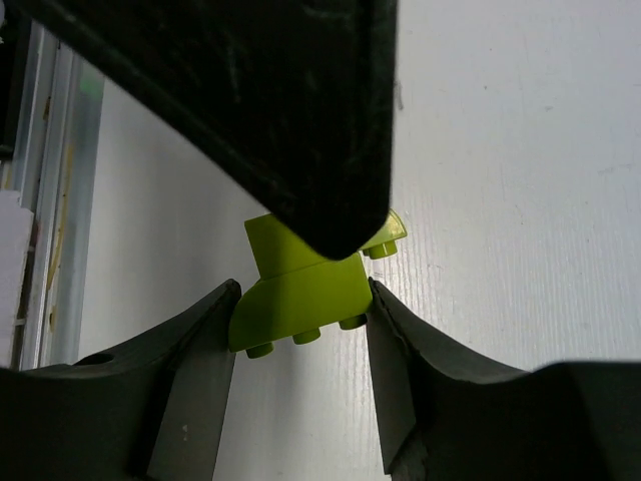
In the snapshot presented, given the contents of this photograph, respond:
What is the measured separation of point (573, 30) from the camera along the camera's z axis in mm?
320

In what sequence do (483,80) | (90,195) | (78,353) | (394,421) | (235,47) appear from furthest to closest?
1. (483,80)
2. (90,195)
3. (78,353)
4. (394,421)
5. (235,47)

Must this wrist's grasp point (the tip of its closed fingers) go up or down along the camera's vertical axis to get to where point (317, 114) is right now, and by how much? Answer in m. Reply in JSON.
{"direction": "up", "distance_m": 0.035}

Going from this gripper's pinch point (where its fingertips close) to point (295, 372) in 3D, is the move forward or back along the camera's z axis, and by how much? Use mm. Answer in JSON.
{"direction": "forward", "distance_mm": 112}

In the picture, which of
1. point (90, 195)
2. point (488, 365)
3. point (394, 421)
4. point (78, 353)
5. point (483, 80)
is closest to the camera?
point (488, 365)

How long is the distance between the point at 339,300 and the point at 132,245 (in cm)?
20.4

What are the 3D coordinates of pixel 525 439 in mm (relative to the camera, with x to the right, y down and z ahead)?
(23, 22, 44)

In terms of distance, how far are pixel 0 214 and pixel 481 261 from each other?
339 mm

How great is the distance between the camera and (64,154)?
293 millimetres

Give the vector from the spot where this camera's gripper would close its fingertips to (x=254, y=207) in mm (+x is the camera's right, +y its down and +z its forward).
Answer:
(-41, -44, 132)

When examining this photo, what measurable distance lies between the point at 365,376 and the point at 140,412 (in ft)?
0.700

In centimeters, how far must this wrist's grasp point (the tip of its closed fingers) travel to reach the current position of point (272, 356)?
13.0

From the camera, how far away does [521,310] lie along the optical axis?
276 mm

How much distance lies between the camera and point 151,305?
26.6 centimetres

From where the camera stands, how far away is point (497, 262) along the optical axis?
0.924 ft

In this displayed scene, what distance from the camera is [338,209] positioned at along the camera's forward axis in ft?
0.203

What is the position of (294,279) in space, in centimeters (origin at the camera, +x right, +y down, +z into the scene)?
(-0.8, 1.0, 12.3)

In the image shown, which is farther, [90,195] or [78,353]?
[90,195]

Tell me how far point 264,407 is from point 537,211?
0.788ft

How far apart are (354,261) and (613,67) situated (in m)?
0.334

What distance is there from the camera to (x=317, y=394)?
0.260 m

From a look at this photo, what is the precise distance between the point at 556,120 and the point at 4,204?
41.3 cm

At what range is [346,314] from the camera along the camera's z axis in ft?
0.404

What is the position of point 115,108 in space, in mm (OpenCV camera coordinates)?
(-153, -103, 290)

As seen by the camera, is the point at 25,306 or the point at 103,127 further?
the point at 103,127

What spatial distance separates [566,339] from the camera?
0.898ft

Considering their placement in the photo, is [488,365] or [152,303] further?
[152,303]
